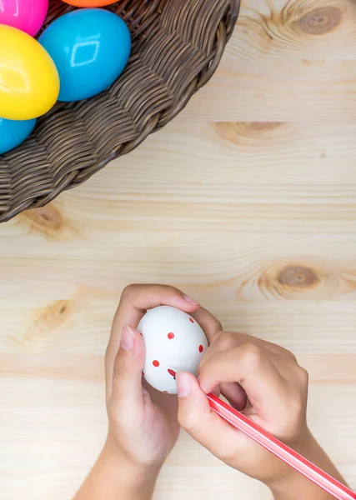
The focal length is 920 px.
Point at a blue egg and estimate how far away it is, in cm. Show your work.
Position in the image: (87, 51)
Endpoints: (72, 100), (101, 8)
Span in the image = √((101 − 72)² + (100 − 8)²) = 96 px
Actual span ≈ 5.6 cm
Depth = focal length × actual span ÷ span in the image = 920 × 5.6 ÷ 96 = 53.7 cm
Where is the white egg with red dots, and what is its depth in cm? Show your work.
Position in the image: (170, 346)
Endpoints: (167, 392), (173, 307)
Span in the image = √((173 − 167)² + (392 − 307)²) = 85 px
Actual span ≈ 4.7 cm
Depth = focal length × actual span ÷ span in the image = 920 × 4.7 ÷ 85 = 50.9 cm
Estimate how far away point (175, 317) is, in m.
0.508
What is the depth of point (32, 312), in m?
0.576
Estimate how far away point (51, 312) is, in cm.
57.6
